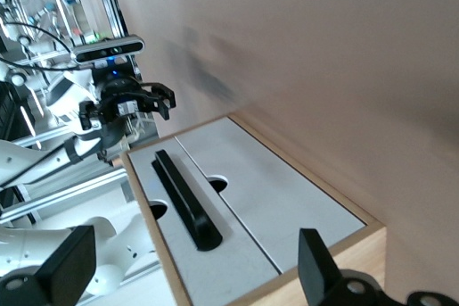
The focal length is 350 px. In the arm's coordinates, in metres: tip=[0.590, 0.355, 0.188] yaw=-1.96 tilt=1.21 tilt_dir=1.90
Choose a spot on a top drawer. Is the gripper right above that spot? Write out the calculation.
Top drawer: pixel (224, 273)
Spot straight below the gripper: (456, 107)
Gap right in the image ≈ -0.031 m
Gap up in the image ≈ -0.162 m
Image right, in the arm's axes = (cos(yaw), sin(yaw)) = (cos(-1.96), sin(-1.96)) = (-0.379, -0.925)
Image up, in the arm's axes = (-sin(yaw), cos(yaw)) = (0.925, -0.379)
Move = gap right * image right + gap up * image up = -0.031 * (-0.379, -0.925) + (-0.162) * (0.925, -0.379) = (-0.138, 0.090) m
Goal = tip + move = (0.590, 0.355) + (-0.138, 0.090) = (0.452, 0.445) m
Distance to move = sqrt((-0.138)^2 + 0.090^2) = 0.165 m
Lined up (within 0.02 m)? 0.165 >= 0.02, so no
